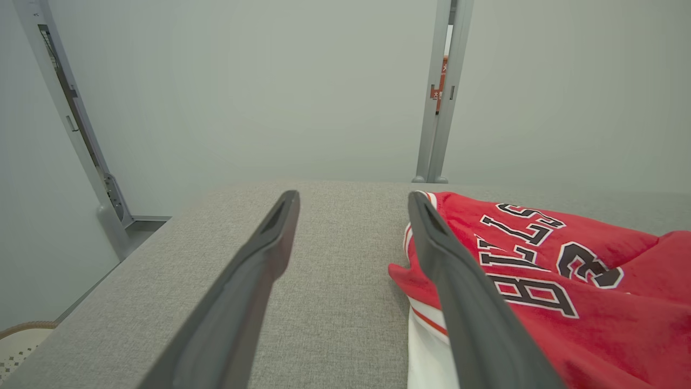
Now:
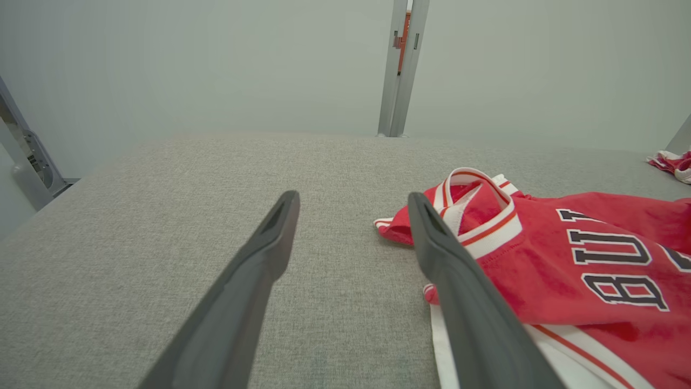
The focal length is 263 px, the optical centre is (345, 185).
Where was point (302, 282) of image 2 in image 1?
[369, 328]
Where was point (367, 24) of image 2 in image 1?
[406, 83]
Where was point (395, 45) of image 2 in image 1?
[432, 97]
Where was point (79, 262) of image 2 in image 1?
[179, 300]
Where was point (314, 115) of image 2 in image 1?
[356, 162]
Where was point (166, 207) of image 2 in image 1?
hidden
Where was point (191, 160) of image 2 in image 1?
[260, 210]
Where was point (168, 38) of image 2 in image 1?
[233, 99]
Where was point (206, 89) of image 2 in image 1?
[261, 141]
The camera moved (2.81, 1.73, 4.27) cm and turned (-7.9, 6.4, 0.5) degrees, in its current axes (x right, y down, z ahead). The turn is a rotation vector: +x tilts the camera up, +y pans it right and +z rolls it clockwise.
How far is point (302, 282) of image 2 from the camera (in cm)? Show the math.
In image 1: (369, 328)
Lens distortion: small
With the camera's turn undone = (369, 328) rotated by (7.9, -6.4, -0.5) degrees = (340, 283)
Parallax in x = 340 − 302 = 38 px
Pixels from centre = 340 − 345 = -5 px
Depth = (focal length × move right − pixels from centre × move ahead) ÷ parallax = (263 × 2.81 − (-5) × 4.27) ÷ 38 = (739.03 − (-21.35)) ÷ 38 = 760.38 ÷ 38 = 20.0 cm
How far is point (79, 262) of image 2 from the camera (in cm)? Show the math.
In image 1: (179, 300)
Lens distortion: too large to triangulate
Depth by eye ≈ 20.5 cm
